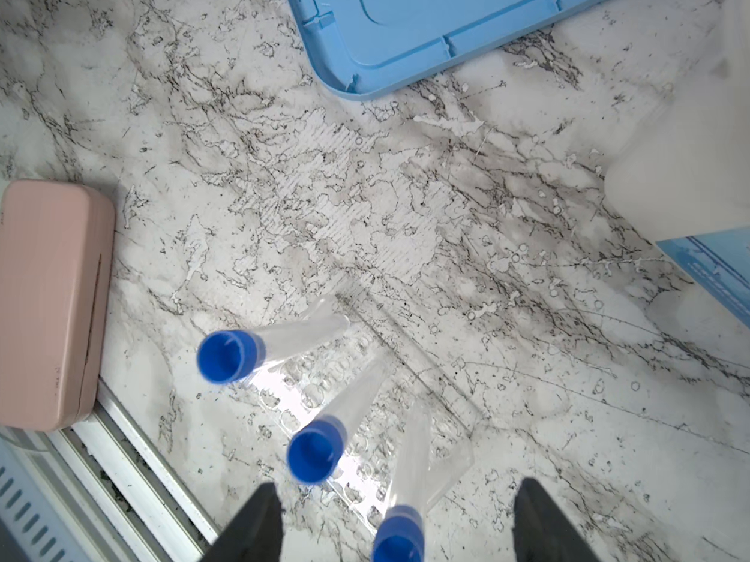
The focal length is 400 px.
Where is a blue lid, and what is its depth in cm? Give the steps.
Pixel: (229, 354)
Edge pixels: (228, 331), (233, 381)
Size in the image = sqrt((233 - 228)^2 + (381 - 331)^2) = 50 px
Real size ≈ 1.5 cm
Distance from the camera = focal length * real size / size in the image = 400 * 1.5 / 50 = 12.0 cm
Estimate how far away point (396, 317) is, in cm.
28.0
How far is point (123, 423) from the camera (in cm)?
30.1
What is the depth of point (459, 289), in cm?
27.5
